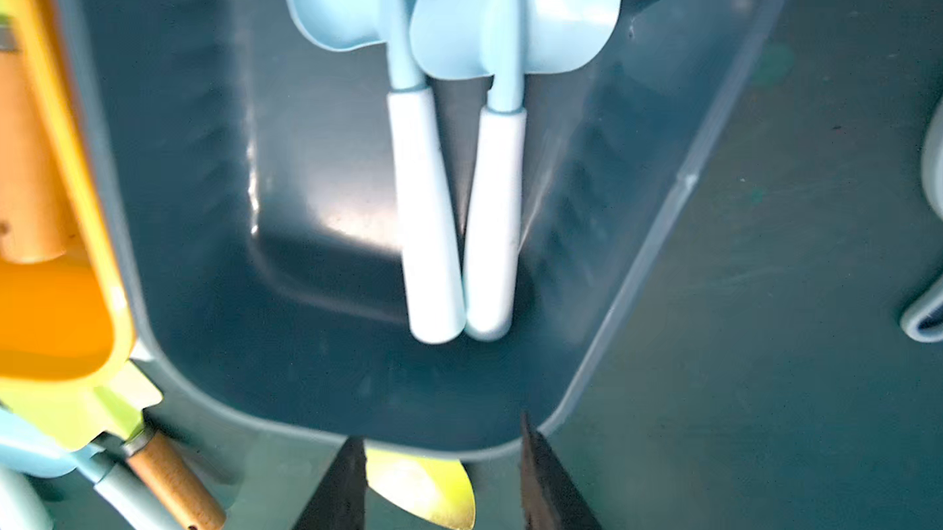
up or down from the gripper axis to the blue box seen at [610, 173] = up
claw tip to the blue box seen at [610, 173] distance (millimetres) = 106
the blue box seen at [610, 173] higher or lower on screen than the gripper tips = higher
